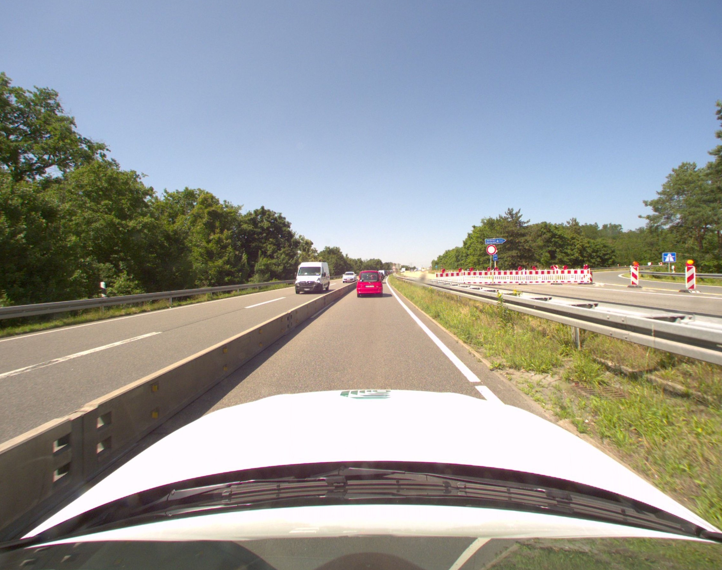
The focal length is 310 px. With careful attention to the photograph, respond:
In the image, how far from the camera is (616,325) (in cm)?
379

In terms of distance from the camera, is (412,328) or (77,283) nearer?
(412,328)

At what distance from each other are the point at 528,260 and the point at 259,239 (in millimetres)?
45532

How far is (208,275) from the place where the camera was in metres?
30.0

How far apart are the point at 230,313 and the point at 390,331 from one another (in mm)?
7516

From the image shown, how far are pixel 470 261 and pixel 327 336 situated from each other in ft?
198

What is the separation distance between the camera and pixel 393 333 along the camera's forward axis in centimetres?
780

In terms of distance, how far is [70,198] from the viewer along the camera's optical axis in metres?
18.6

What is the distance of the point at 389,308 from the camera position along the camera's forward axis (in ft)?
42.9

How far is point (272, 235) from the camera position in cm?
5444

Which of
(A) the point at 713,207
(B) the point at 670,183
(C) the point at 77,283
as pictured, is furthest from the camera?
(B) the point at 670,183

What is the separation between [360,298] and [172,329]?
11.1m

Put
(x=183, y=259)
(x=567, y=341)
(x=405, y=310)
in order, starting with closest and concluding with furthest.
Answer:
(x=567, y=341)
(x=405, y=310)
(x=183, y=259)

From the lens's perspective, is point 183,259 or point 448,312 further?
point 183,259

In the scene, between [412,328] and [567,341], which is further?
[412,328]

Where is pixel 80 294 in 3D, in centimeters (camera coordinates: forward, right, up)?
(1483, -1336, -45)

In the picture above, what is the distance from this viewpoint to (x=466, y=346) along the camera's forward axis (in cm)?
616

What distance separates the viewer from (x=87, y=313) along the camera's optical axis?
1140cm

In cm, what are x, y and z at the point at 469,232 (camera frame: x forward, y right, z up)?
(7235, 2536, 1215)

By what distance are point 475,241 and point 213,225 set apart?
49869 millimetres

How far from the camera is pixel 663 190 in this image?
130 ft

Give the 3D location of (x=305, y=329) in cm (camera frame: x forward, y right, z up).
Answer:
(861, -155, -119)

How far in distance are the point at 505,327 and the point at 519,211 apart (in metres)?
55.6
